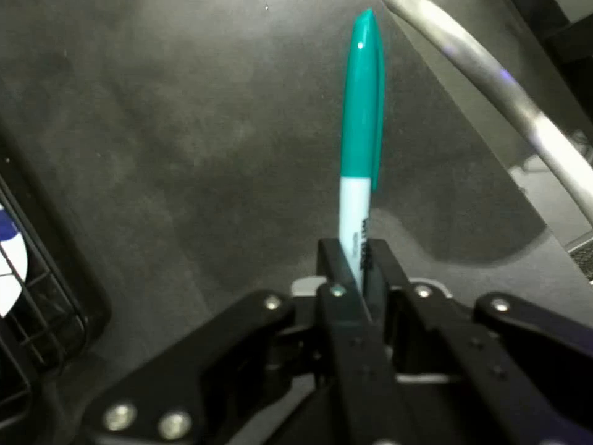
Prompt: What's the additional depth of the spot at (203, 57) compared with the spot at (208, 425)? A rough figure will do.
Response: By about 25 cm.

Prompt: So how far is the spot at (564, 300) from the spot at (285, 17)? A rough figure will do.
Response: I'd say 27 cm.

Prompt: I'm checking: the spot at (297, 31) further than 70 cm from the camera?
Response: No

Prompt: What's the length of the vector from the spot at (289, 33) to the spot at (208, 425)? A rough figure will do.
Response: approx 29 cm

Prompt: What's the camera depth reading for the spot at (285, 17)? A rough figure will do.
Response: It's 32 cm away.

Prompt: From the camera, how far is the spot at (564, 300)? A rough figure will do.
Response: It's 32 cm away.

Prompt: Could you tell me how far apart the spot at (297, 31) and the spot at (201, 149) really are? A rough figure will do.
Response: It's about 11 cm.

Prompt: Compute the depth of the spot at (201, 149) in camera coordinates. A rough figure will do.
Response: It's about 35 cm away.

